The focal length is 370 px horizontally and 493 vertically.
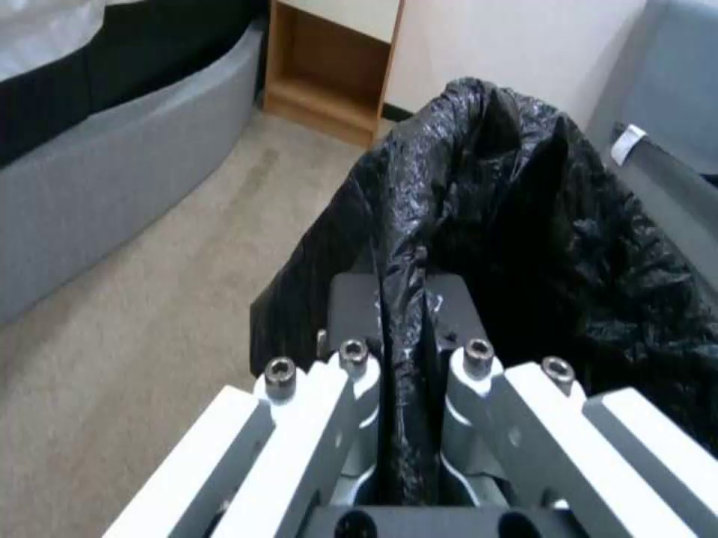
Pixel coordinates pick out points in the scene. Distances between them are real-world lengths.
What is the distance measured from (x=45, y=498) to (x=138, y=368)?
6.27 inches

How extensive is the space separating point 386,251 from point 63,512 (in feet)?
1.66

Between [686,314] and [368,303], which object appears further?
[686,314]

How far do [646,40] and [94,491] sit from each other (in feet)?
5.65

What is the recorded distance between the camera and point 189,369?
0.57 meters

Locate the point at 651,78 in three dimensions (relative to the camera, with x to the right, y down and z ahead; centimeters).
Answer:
(100.7, -49.2, 125.2)

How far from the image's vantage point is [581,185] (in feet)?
0.62

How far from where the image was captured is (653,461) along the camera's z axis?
0.213ft

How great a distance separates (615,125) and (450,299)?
1450 millimetres

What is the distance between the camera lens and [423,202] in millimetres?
127

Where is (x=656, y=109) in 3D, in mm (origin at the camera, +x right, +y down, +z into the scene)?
(1043, -420, 1274)

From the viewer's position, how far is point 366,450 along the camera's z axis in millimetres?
93

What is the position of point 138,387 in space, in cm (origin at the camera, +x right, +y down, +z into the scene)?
(-32.2, 13.0, 53.0)

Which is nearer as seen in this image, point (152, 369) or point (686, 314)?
point (686, 314)

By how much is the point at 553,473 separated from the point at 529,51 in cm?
160.5

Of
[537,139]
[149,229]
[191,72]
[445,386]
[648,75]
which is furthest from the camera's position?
[648,75]

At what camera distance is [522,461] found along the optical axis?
0.07 meters

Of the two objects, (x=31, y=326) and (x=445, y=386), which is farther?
(x=31, y=326)

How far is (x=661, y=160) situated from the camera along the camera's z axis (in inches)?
39.93

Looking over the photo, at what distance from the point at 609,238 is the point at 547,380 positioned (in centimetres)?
15.5

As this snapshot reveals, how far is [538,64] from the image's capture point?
4.623ft

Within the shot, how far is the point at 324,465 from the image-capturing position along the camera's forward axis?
7.2cm

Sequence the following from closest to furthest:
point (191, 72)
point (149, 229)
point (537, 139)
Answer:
point (537, 139), point (149, 229), point (191, 72)
